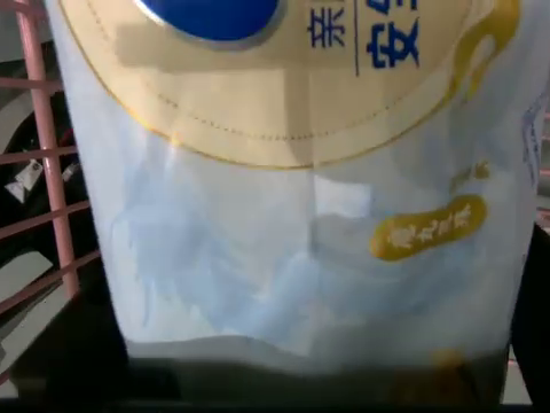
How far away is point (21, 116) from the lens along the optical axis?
669mm

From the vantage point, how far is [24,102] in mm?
656

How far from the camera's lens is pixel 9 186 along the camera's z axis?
767 millimetres

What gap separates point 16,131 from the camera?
2.241ft

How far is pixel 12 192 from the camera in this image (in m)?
0.770
